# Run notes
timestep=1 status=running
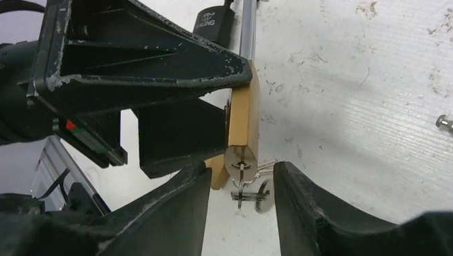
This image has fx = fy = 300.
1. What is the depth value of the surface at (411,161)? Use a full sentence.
Along the camera's viewing axis, the surface at (411,161) is 205 mm out.
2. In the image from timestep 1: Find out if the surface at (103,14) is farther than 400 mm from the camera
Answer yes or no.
no
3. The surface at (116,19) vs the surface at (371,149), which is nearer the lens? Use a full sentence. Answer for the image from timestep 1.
Depth-wise, of the surface at (116,19) and the surface at (371,149), the nearer is the surface at (116,19).
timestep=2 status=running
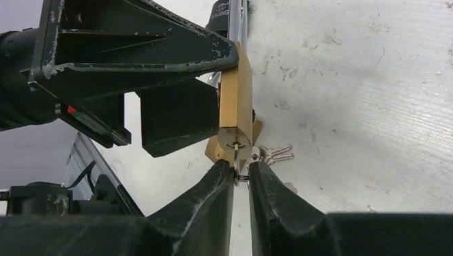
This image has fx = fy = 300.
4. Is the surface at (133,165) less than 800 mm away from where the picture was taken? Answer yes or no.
yes
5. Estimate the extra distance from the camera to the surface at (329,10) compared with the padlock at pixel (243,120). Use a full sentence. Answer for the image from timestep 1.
Compared with the padlock at pixel (243,120), the surface at (329,10) is farther from the lens by 143 mm.
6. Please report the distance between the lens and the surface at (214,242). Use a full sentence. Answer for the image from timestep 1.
The distance between the lens and the surface at (214,242) is 312 mm.
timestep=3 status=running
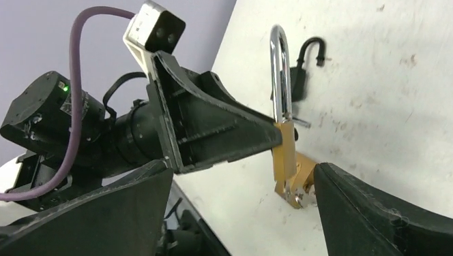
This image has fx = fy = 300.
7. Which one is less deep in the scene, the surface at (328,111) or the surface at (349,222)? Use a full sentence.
Between the surface at (328,111) and the surface at (349,222), the one more in the foreground is the surface at (349,222).
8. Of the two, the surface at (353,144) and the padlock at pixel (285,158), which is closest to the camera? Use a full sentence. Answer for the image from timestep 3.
Between the padlock at pixel (285,158) and the surface at (353,144), the nearer to the camera turns out to be the padlock at pixel (285,158).
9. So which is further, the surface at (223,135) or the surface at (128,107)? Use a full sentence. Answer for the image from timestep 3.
Between the surface at (223,135) and the surface at (128,107), the greater distance from the camera belongs to the surface at (128,107).
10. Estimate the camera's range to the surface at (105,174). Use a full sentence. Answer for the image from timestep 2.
Looking through the camera, the surface at (105,174) is about 548 mm away.
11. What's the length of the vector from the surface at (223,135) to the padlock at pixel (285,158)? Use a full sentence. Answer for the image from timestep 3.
The actual distance between the surface at (223,135) and the padlock at pixel (285,158) is close to 53 mm.
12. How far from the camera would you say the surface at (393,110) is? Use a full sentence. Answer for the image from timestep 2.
The surface at (393,110) lies at roughly 216 mm from the camera.
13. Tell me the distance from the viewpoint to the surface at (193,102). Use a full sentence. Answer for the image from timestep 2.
The image puts the surface at (193,102) at a depth of 202 mm.
